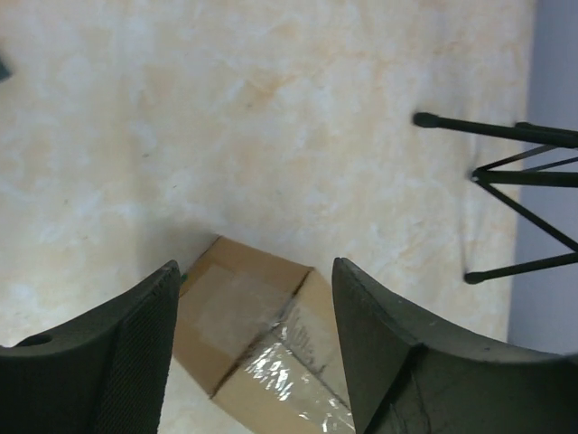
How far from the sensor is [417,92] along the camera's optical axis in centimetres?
48.4

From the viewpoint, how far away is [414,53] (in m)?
0.470

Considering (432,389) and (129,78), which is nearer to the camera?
(432,389)

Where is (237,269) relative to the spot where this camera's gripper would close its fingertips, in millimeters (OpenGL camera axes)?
(-25, -18, -127)

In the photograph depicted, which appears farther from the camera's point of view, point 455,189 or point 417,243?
point 455,189

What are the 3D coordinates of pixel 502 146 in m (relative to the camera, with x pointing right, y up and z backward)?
(0.334, 0.110, -0.639)

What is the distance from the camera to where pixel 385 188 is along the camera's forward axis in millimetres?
466

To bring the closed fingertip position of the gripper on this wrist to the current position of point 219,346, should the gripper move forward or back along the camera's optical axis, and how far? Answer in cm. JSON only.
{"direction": "forward", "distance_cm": 7.8}

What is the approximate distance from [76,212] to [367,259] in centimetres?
31.6

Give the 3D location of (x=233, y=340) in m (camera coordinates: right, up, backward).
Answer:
(-0.033, -0.071, -0.224)

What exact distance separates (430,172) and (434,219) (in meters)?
0.066

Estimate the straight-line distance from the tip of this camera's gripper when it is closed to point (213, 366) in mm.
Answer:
101

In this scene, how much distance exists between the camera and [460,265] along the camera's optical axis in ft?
1.968

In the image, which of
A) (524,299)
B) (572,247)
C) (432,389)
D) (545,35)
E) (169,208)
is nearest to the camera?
(432,389)

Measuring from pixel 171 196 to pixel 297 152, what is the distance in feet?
0.437

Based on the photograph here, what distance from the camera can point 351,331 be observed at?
4.58 inches

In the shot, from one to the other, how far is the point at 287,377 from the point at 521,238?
2.166 feet

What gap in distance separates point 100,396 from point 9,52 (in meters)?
0.244

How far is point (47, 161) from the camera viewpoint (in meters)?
0.241

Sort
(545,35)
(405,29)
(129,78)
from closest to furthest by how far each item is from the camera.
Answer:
(129,78), (405,29), (545,35)

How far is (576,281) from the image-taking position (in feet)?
2.312

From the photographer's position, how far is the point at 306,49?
367 mm

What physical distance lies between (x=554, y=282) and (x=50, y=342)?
84.4 cm

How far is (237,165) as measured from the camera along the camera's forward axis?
0.333 metres

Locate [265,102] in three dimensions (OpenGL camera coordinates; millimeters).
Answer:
(-22, 101, -344)

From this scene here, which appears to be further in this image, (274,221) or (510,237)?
(510,237)

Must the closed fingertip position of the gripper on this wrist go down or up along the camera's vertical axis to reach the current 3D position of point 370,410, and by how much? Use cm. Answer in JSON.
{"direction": "down", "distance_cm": 2.9}
